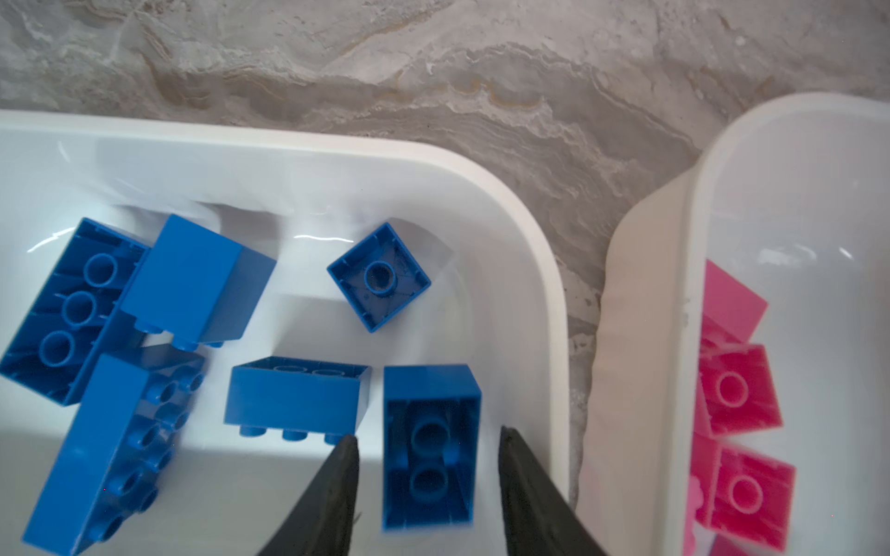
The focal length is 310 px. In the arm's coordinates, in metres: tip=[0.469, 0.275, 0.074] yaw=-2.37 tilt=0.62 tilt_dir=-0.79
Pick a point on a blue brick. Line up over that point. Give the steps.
Blue brick: pixel (430, 452)
Where the gripper would land: (419, 433)
Error right in the picture ~ 0.004 m
Error up in the picture ~ -0.006 m
Picture right, in the arm's axes = (cos(yaw), sin(yaw)) = (cos(-2.37), sin(-2.37)) = (-0.717, -0.697)
Picture up, in the arm's axes = (-sin(yaw), cos(yaw)) = (0.697, -0.717)
Move = error right * picture right + error up * picture up = 0.004 * (-0.717, -0.697) + (-0.006) * (0.697, -0.717) = (-0.007, 0.002) m
Goal = tip + move = (0.469, 0.275) + (-0.007, 0.002) = (0.462, 0.277) m
Length of the move = sqrt((-0.007)**2 + 0.002**2) = 0.007 m
Lined up already (within 0.02 m)? 0.007 < 0.02, so yes
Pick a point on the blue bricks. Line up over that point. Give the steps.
Blue bricks: pixel (193, 275)
Where the gripper would land: (419, 433)
Error right in the picture ~ -0.087 m
Error up in the picture ~ 0.053 m
Picture right, in the arm's axes = (cos(yaw), sin(yaw)) = (cos(-2.37), sin(-2.37)) = (-0.717, -0.697)
Picture up, in the arm's axes = (-sin(yaw), cos(yaw)) = (0.697, -0.717)
Move = error right * picture right + error up * picture up = -0.087 * (-0.717, -0.697) + 0.053 * (0.697, -0.717) = (0.099, 0.023) m
Goal = tip + move = (0.469, 0.275) + (0.099, 0.023) = (0.568, 0.298) m
Length of the move = sqrt(0.099**2 + 0.023**2) = 0.102 m
Lined up already (within 0.02 m)? 0.102 >= 0.02, so no
